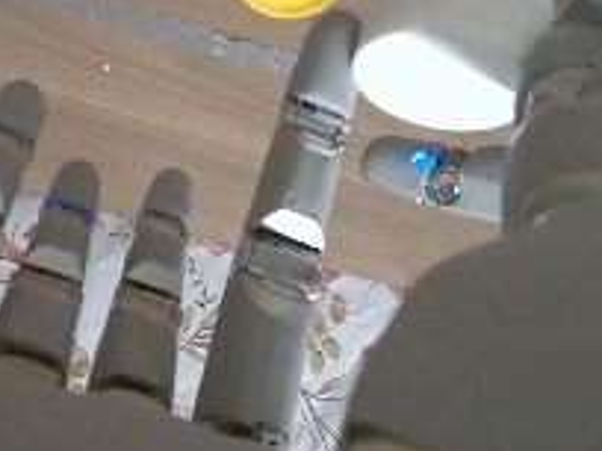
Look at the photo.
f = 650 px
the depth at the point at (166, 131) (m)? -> approx. 0.41 m
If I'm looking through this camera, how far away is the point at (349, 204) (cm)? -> approx. 48 cm
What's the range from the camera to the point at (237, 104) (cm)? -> approx. 38 cm
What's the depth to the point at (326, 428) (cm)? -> approx. 57 cm
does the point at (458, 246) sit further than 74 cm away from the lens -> no
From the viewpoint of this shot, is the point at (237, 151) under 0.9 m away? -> yes
